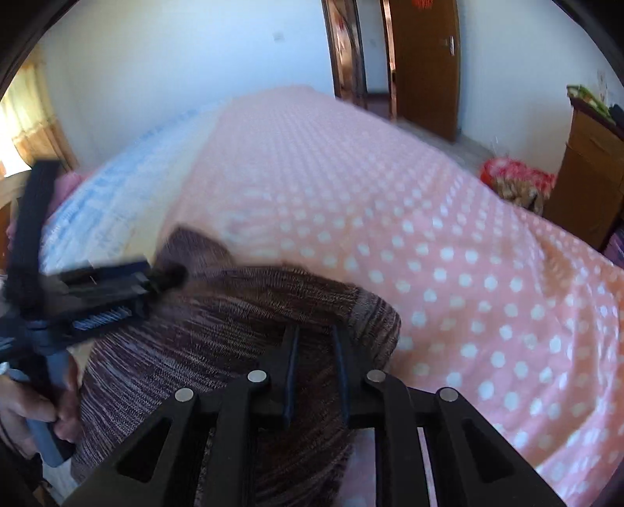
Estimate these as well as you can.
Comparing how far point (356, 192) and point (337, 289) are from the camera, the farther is point (356, 192).
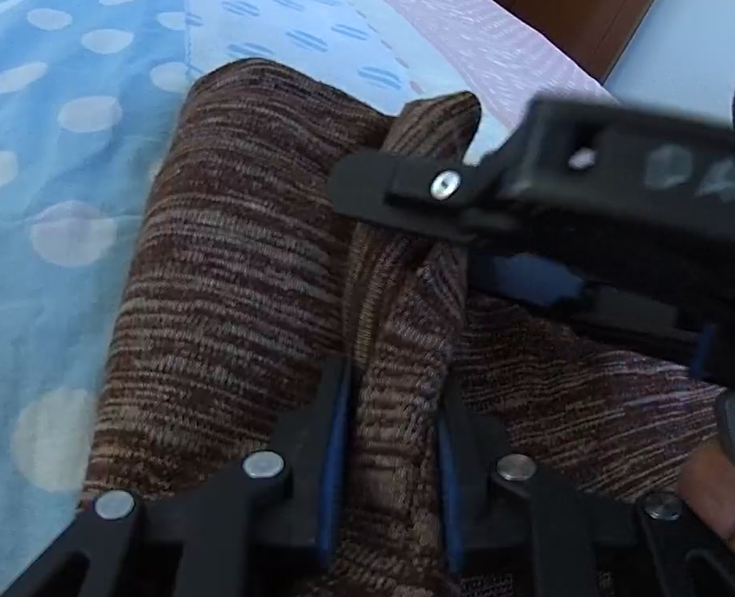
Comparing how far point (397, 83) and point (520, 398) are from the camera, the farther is point (397, 83).
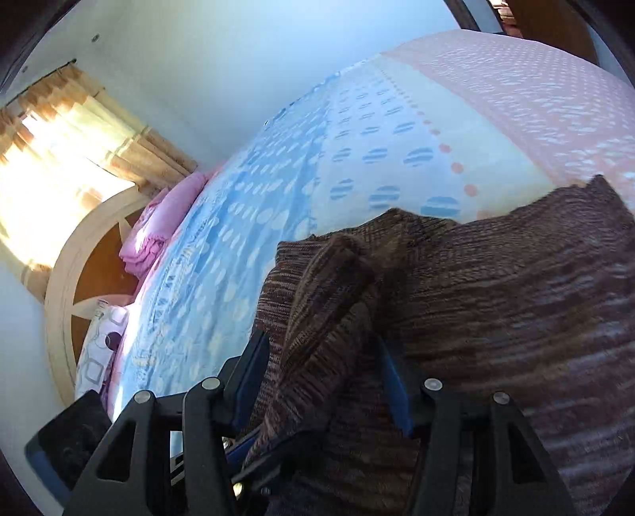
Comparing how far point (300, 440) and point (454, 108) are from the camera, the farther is point (454, 108).
